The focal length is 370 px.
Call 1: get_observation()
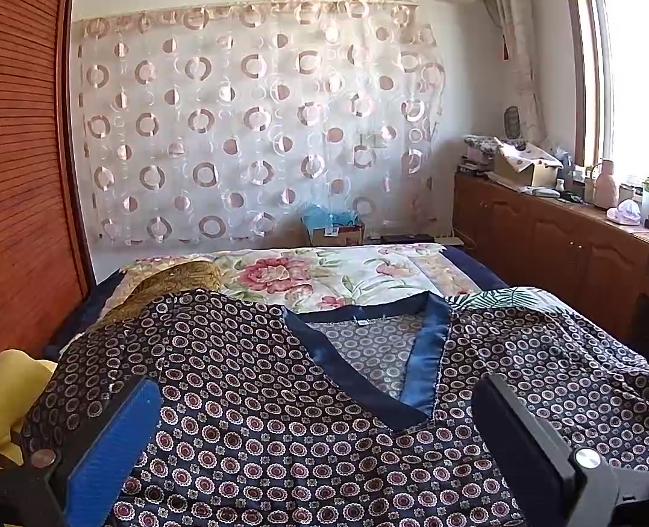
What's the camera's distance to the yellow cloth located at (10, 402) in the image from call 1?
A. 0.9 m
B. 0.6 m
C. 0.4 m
C
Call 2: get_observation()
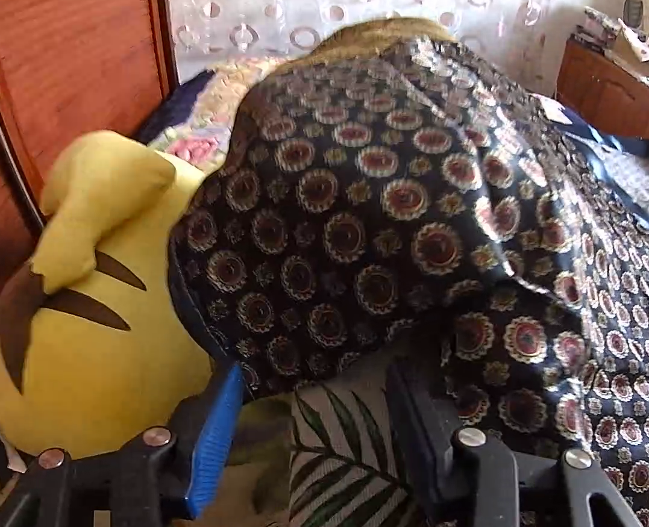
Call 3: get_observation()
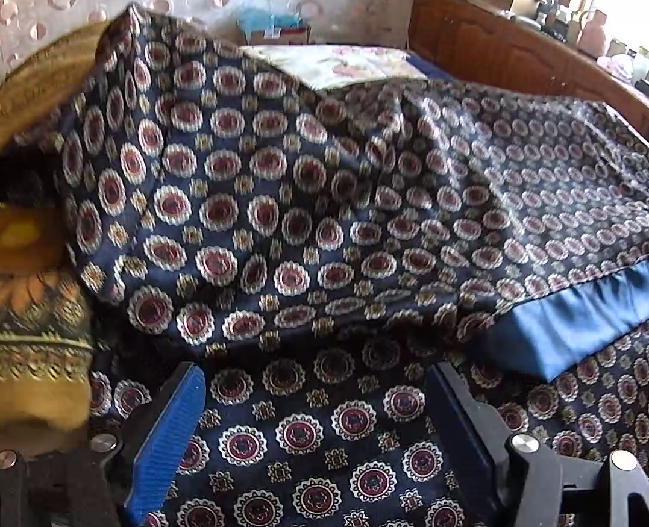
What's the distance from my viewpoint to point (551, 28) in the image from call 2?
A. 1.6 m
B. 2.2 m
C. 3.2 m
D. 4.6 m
A
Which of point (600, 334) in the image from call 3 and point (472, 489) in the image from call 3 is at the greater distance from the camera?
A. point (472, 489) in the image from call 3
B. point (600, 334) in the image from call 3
B
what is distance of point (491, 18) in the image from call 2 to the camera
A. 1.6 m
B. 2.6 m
A
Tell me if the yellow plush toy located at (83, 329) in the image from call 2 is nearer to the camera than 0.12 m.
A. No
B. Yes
A
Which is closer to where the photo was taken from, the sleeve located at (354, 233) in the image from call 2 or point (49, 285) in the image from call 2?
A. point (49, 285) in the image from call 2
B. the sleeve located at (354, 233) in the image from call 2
B
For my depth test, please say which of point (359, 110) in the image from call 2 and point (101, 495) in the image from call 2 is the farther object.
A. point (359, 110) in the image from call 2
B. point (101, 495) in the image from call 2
A
